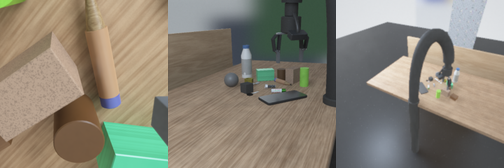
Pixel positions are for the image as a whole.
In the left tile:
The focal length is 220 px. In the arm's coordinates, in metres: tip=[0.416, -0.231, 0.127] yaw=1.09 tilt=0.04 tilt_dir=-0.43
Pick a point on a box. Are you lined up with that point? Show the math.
Box: pixel (29, 88)
Spot straight below the gripper: (58, 90)
Offset right in the image: about -0.018 m
Offset up in the image: about 0.002 m
Image right, in the arm's axes = (cos(yaw), sin(yaw)) = (cos(1.09), sin(1.09)) = (0.462, 0.887)
Image up, in the arm's axes = (-sin(yaw), cos(yaw)) = (-0.887, 0.462)
Move = offset right * image right + offset up * image up = -0.018 * (0.462, 0.887) + 0.002 * (-0.887, 0.462) = (-0.010, -0.015) m
Target = tip + move = (0.416, -0.231) + (-0.010, -0.015) = (0.406, -0.246) m
Length of the move = sqrt((-0.010)^2 + (-0.015)^2) = 0.018 m
Lined up (within 0.02 m)? 0.018 < 0.02, so yes
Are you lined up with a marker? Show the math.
Marker: pixel (101, 56)
Spot straight below the gripper: (58, 90)
Offset right in the image: about 0.032 m
Offset up in the image: about 0.009 m
Image right, in the arm's axes = (cos(yaw), sin(yaw)) = (cos(1.09), sin(1.09)) = (0.462, 0.887)
Image up, in the arm's axes = (-sin(yaw), cos(yaw)) = (-0.887, 0.462)
Move = offset right * image right + offset up * image up = 0.032 * (0.462, 0.887) + 0.009 * (-0.887, 0.462) = (0.007, 0.033) m
Target = tip + move = (0.416, -0.231) + (0.007, 0.033) = (0.423, -0.198) m
Length of the move = sqrt(0.007^2 + 0.033^2) = 0.034 m
Lined up (within 0.02 m)? 0.034 >= 0.02, so no
